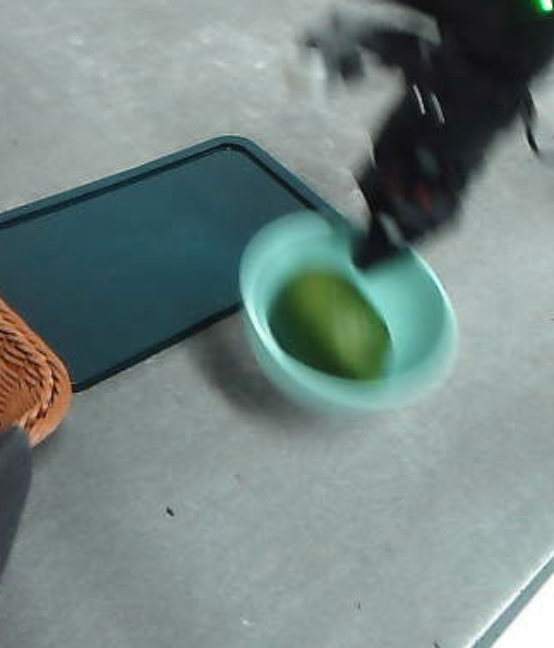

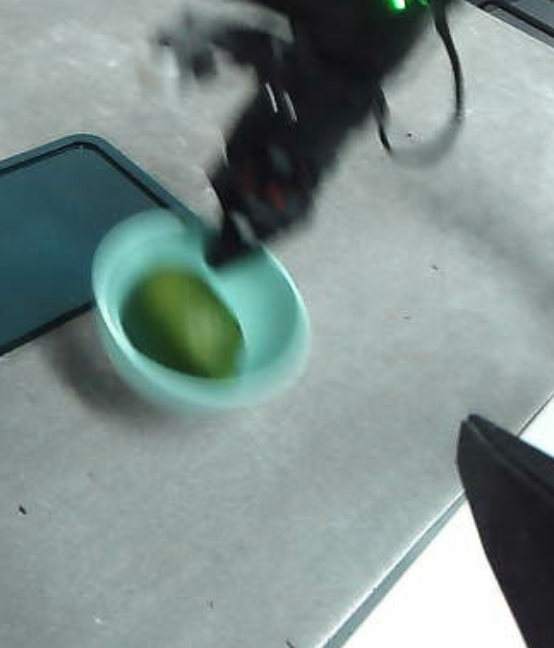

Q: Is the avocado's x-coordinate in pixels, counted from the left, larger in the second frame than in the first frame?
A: no
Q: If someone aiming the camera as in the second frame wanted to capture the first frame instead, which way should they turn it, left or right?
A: left
